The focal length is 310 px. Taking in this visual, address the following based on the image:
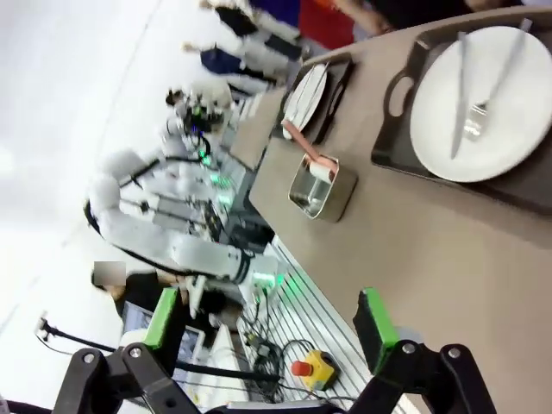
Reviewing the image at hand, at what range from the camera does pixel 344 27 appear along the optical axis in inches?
100.58

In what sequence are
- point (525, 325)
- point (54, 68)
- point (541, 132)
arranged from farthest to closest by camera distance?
point (54, 68), point (541, 132), point (525, 325)

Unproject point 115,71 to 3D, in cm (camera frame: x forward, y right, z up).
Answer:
(394.4, -243.7, 213.9)

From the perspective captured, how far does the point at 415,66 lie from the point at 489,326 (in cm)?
46.4

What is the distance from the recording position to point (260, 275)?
1.085 metres

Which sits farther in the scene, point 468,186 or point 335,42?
point 335,42

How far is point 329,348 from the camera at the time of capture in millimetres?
742

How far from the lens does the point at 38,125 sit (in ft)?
12.432

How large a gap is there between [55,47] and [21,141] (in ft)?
5.230

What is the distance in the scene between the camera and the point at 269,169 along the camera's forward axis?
1117mm

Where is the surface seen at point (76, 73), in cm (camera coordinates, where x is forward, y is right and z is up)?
(375.8, -306.7, 213.2)

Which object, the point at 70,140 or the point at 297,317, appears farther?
the point at 70,140

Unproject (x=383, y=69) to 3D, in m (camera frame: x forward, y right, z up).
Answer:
(0.626, 0.240, 0.323)

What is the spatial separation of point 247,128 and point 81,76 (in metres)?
3.170

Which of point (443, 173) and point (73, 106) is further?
point (73, 106)

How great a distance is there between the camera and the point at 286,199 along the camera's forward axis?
898 millimetres

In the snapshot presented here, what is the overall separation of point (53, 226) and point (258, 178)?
4.664 meters

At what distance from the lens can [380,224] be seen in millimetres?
507

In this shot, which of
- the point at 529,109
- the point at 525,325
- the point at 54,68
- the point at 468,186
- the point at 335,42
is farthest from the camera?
the point at 54,68

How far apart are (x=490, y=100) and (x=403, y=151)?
0.183 m

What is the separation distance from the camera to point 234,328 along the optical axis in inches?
54.11

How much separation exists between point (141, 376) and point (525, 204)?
0.384 metres

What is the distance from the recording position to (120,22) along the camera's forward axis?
3719 millimetres
